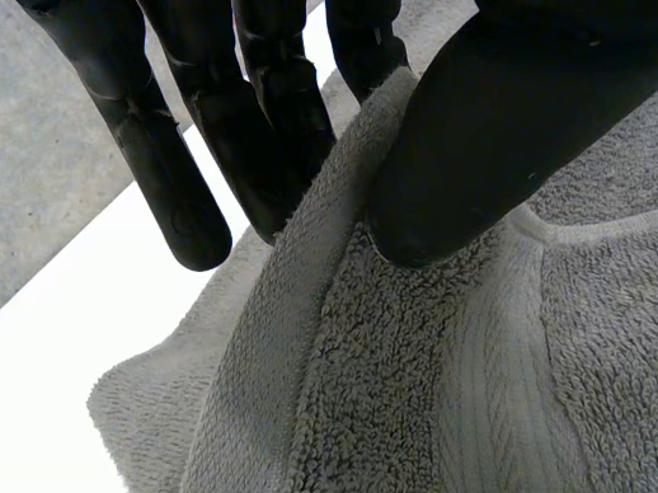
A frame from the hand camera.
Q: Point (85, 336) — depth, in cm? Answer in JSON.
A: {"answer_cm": 42.3}
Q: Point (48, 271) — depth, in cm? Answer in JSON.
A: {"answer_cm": 54.7}
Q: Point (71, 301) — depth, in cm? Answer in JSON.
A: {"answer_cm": 47.3}
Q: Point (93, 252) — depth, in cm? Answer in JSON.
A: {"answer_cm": 52.8}
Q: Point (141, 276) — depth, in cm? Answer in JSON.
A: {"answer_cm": 45.8}
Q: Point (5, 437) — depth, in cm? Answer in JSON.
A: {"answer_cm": 36.6}
